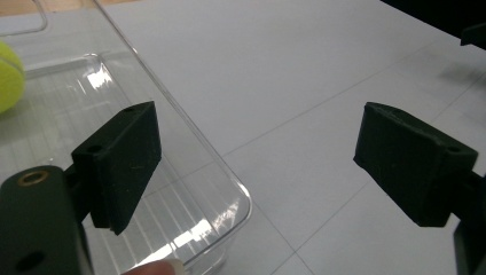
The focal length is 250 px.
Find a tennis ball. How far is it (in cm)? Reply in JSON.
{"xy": [9, 95], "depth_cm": 19.0}
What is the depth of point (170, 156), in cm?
19.9
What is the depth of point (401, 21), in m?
0.50
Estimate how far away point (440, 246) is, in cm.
19.0
